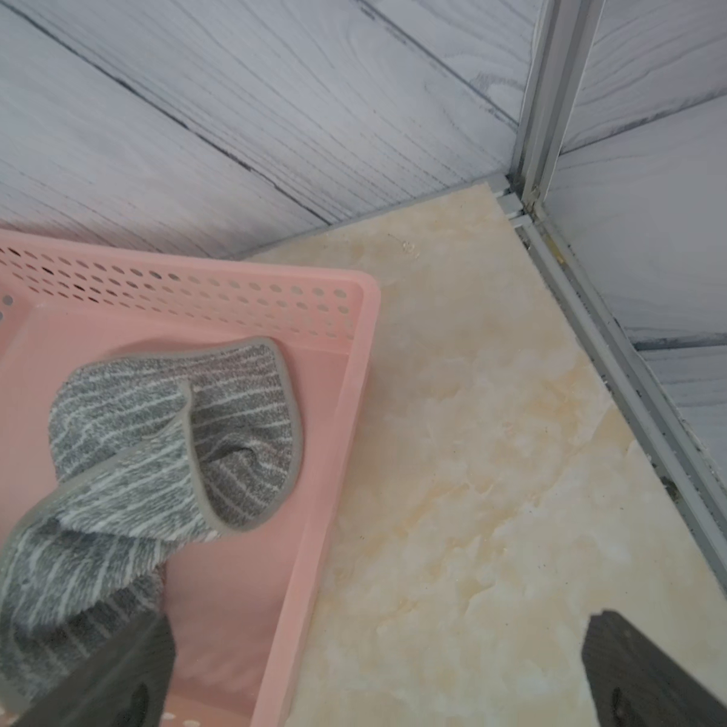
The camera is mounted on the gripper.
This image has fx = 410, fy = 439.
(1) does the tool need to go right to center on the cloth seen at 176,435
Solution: No
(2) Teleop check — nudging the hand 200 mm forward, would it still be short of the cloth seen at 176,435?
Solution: No
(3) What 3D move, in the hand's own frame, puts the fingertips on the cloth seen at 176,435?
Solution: Left: 144 mm, down: 66 mm, forward: 163 mm
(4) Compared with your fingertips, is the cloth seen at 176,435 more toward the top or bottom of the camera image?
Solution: Top
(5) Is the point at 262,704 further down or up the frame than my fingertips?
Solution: Down
